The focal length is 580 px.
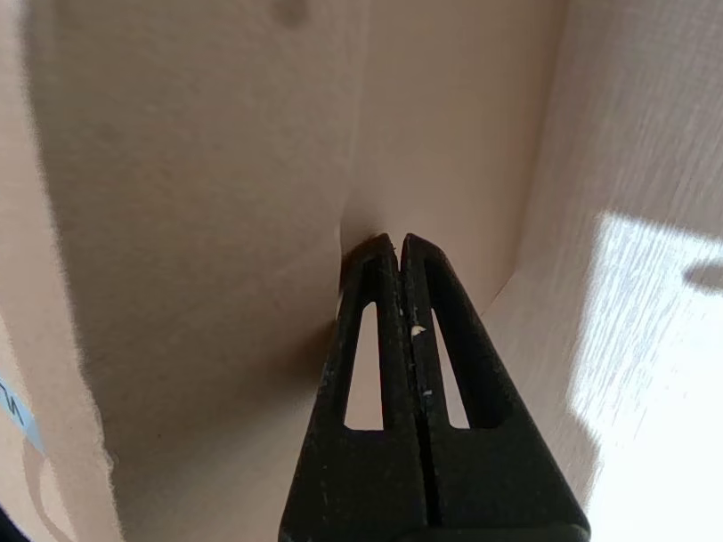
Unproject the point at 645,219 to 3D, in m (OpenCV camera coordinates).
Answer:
(0.101, -0.018, 0.205)

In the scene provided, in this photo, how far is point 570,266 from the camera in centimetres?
23.6

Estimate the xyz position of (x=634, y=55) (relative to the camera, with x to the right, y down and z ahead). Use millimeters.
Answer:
(84, -67, 178)

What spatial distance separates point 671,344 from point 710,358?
0.014 m

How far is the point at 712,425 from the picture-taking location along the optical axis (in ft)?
0.777

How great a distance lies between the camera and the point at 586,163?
0.679 feet

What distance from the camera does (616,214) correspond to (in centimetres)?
21.1

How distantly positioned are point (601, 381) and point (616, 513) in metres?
0.095

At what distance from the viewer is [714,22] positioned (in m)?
0.161

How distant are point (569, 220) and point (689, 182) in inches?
1.78

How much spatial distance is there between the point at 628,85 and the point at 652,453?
0.567 ft

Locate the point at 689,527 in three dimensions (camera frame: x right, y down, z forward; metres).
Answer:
(0.159, 0.124, 0.277)

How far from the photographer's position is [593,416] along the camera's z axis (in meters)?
0.276

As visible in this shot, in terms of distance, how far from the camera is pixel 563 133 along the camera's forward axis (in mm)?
207

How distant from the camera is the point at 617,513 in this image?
1.001 feet

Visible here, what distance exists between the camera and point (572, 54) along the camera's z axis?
0.190 metres
